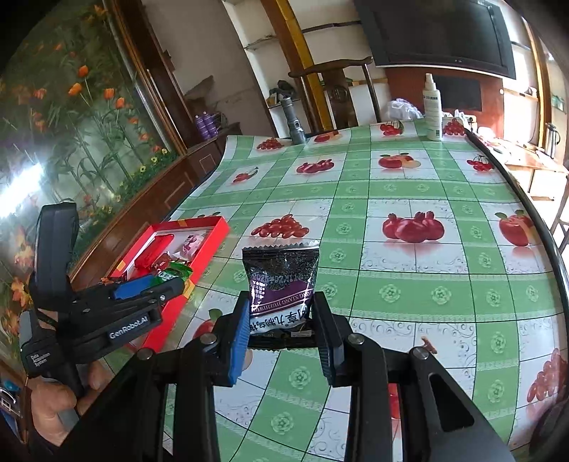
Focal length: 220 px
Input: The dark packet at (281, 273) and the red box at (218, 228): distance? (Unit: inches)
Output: 10 in
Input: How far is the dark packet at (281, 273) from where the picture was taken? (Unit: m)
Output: 0.12 m
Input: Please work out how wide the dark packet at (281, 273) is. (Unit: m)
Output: 0.03 m
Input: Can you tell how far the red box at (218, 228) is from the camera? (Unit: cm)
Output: 35 cm
